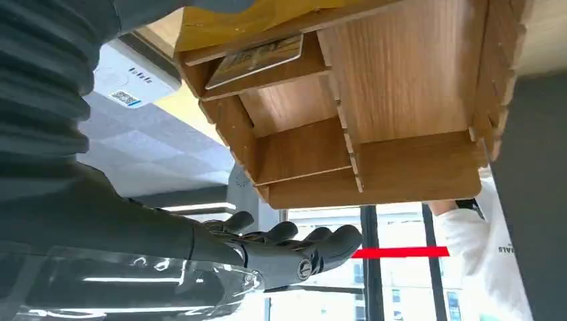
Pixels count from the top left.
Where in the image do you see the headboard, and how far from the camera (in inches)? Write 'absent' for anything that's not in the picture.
absent

From the camera's point of view, which is nearer: the spot at (380, 163) or the spot at (369, 212)?
spot at (380, 163)

Can the camera see the white box right now? Yes or no?
Yes.

